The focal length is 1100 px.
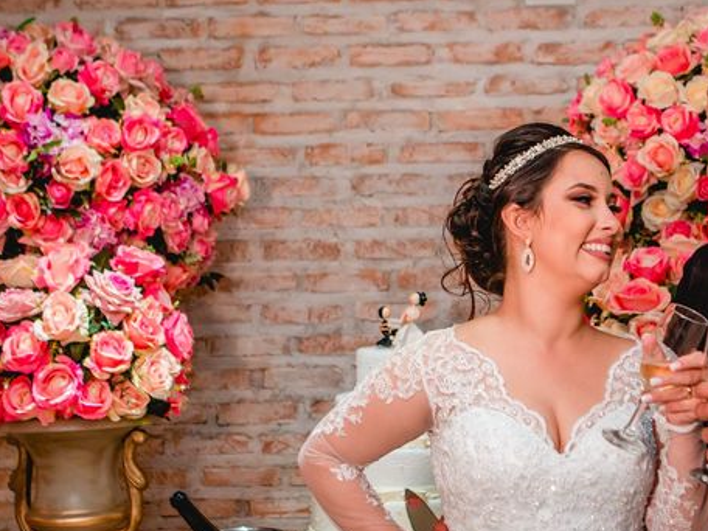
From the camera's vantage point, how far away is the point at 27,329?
2.79 m

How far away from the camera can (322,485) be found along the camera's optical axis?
2420 millimetres

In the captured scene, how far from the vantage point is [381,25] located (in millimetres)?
3584

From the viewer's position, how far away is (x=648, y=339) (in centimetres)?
190

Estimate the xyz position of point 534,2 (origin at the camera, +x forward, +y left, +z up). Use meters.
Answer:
(3.50, -0.58, 0.85)

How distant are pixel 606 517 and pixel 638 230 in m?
0.87

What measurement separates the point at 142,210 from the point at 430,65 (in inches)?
42.9

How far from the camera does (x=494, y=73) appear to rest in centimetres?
354

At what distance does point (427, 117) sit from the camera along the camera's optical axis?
3.58m

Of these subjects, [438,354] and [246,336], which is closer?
[438,354]

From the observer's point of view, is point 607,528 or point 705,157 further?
point 705,157

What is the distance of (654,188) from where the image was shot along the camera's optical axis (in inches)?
108

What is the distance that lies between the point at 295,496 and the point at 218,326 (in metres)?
0.61

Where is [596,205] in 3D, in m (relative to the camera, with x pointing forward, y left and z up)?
(2.30, -0.52, 0.13)

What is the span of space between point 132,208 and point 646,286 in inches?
54.6

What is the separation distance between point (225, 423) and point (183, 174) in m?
0.93

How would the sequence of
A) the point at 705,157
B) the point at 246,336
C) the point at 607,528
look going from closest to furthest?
1. the point at 607,528
2. the point at 705,157
3. the point at 246,336

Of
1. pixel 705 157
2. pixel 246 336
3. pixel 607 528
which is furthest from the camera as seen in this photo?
pixel 246 336

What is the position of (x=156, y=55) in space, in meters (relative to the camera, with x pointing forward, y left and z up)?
(3.69, 0.65, 0.70)

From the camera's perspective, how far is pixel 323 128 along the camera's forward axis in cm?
363

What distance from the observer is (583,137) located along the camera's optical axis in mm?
2959

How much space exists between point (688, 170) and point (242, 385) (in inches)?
67.0
